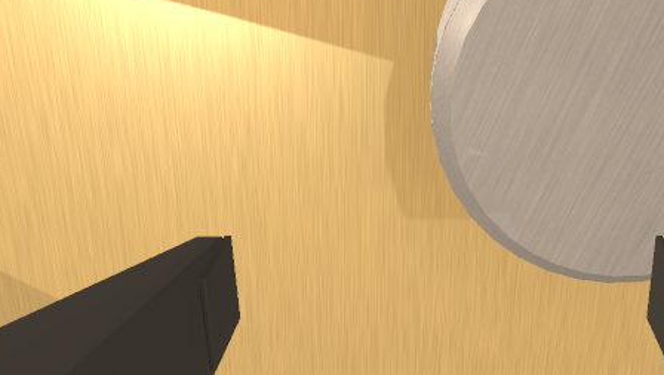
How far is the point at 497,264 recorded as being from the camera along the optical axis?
202mm

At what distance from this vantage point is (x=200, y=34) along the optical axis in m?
0.19

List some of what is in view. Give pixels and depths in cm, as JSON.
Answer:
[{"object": "can", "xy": [632, 79], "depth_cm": 14.3}]

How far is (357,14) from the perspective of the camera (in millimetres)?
181

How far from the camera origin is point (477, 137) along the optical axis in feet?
0.50

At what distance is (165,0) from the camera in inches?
7.34

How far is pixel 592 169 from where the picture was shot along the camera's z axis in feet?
0.50

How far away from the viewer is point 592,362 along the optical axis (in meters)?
0.21

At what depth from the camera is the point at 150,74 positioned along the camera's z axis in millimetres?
194
